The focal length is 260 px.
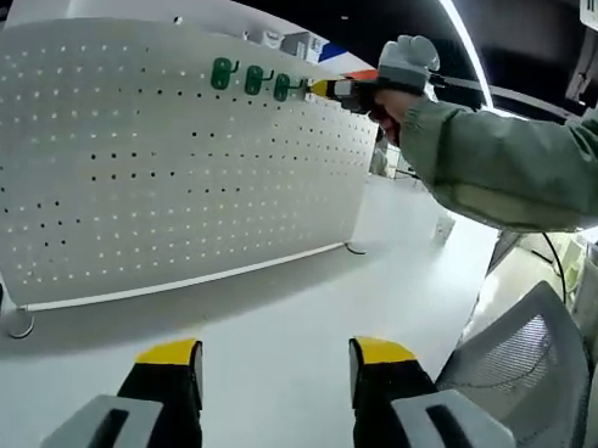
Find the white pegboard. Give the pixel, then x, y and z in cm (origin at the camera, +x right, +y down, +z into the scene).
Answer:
(147, 154), at (-17.8, -8.4, 26.1)

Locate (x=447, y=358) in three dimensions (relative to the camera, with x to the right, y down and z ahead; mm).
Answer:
(235, 205, 310)

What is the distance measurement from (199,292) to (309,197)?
0.862 feet

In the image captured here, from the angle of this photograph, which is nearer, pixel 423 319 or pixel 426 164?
pixel 426 164

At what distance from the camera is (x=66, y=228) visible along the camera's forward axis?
21.5 centimetres

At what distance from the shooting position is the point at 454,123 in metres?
0.22

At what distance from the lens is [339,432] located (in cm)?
19.7

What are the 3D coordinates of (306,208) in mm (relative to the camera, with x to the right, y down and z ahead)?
(14, -29, 491)

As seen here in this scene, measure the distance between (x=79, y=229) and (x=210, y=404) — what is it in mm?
253

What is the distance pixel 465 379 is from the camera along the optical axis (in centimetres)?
25.2

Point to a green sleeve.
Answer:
[513, 167]

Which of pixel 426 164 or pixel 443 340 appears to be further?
pixel 443 340

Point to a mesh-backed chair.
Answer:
[513,362]

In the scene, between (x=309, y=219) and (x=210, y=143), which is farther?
(x=309, y=219)

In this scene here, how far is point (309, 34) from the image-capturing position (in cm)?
247.0

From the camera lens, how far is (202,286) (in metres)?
0.38

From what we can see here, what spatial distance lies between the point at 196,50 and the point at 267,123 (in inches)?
5.95

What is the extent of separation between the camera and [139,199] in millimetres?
274

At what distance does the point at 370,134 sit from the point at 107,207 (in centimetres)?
52.8

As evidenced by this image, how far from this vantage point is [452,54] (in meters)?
2.87
